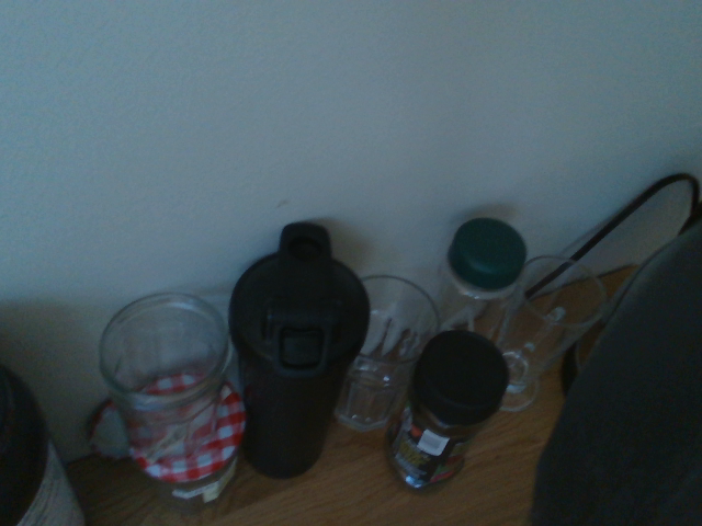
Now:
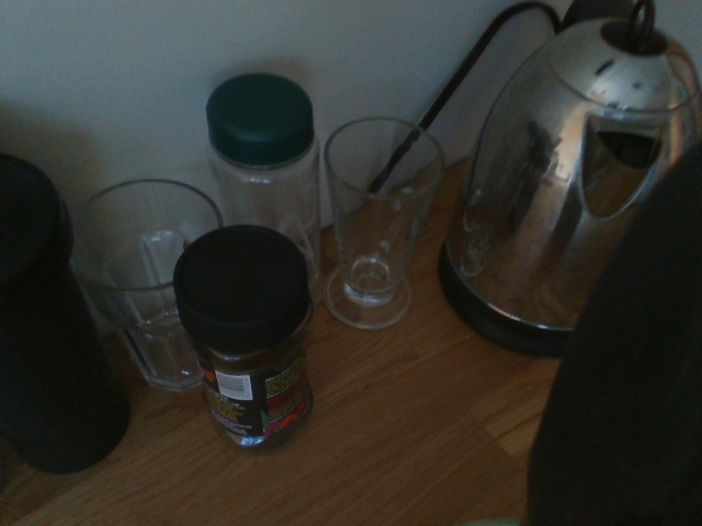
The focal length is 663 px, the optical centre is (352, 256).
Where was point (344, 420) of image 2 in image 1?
[480, 480]
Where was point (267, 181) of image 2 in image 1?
[477, 297]
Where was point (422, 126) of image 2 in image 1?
[572, 259]
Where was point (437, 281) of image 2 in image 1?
[558, 380]
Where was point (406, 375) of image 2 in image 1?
[530, 454]
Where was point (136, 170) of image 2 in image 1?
[376, 268]
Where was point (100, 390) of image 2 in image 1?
[325, 423]
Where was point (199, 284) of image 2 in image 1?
[438, 371]
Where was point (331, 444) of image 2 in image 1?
[470, 497]
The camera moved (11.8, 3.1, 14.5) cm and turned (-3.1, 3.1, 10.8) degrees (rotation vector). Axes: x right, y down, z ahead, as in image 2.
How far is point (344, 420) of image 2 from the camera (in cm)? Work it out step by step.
Same point in image 1: (480, 480)
Lens distortion: small
With the camera's turn undone = (480, 480) rotated by (3.1, -3.1, -10.8) degrees = (477, 415)
Parallax in x = 477 - 344 = 133 px
Pixels from centre = 477 - 352 = 125 px
Depth = (focal length * move right - pixels from centre * move ahead) / parallax = (663 * 11.8 - 125 * 14.5) / 133 = (7823.4 - 1812.5) / 133 = 6010.9 / 133 = 45.2 cm
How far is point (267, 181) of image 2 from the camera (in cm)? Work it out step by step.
Same point in image 1: (477, 297)
Lens distortion: small
With the camera's turn undone = (477, 297) rotated by (3.1, -3.1, -10.8) degrees = (442, 241)
Parallax in x = 442 - 267 = 175 px
Pixels from centre = 442 - 352 = 90 px
Depth = (focal length * move right - pixels from centre * move ahead) / parallax = (663 * 11.8 - 90 * 14.5) / 175 = (7823.4 - 1305) / 175 = 6518.4 / 175 = 37.2 cm
